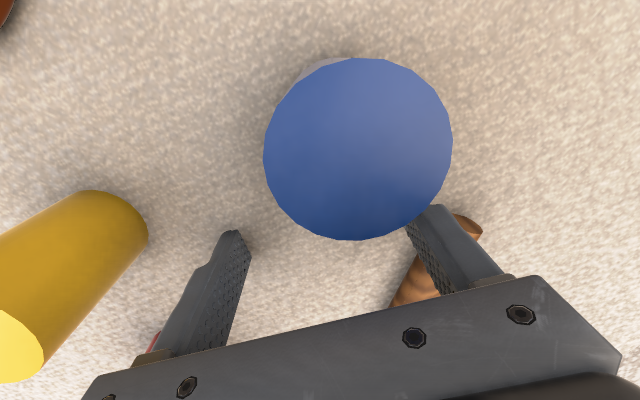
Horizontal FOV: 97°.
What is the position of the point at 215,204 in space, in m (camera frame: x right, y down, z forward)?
(-0.053, 0.002, 0.145)

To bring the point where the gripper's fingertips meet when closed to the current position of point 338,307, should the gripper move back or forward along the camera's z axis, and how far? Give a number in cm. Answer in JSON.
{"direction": "forward", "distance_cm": 2.6}

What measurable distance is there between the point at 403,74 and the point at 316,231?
42 millimetres

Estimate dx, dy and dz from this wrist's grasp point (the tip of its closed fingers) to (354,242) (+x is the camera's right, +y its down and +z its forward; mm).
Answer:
(20, 12, 4)

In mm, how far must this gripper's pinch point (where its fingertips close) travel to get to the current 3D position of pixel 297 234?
13

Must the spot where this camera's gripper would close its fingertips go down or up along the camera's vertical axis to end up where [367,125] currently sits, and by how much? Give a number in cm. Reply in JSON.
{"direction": "up", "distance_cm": 2.8}

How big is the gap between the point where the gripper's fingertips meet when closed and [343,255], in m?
0.026

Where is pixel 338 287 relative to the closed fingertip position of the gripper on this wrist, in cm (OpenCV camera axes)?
(1.2, 4.2, 1.8)

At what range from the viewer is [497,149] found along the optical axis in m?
0.136

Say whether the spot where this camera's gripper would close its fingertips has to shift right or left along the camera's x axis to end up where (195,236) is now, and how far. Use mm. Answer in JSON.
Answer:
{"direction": "left", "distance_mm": 66}

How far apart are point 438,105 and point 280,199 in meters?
0.041

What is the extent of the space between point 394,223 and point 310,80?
0.040 meters

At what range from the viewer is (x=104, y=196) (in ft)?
0.449

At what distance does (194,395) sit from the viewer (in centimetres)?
6.0

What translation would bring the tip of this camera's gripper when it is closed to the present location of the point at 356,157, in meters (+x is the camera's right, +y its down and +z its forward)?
(0.009, -0.021, -0.089)

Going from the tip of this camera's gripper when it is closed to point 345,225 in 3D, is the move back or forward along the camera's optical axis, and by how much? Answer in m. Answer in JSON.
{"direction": "back", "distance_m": 0.081}

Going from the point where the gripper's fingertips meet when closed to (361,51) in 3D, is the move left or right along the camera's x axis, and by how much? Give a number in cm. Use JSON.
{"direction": "right", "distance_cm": 1.8}

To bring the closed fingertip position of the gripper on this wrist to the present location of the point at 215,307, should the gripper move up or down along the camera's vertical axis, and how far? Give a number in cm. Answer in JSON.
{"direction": "down", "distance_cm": 3.0}

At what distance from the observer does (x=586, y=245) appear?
163 mm

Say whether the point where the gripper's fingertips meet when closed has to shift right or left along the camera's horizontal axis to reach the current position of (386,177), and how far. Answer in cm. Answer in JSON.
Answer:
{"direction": "right", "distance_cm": 1.7}
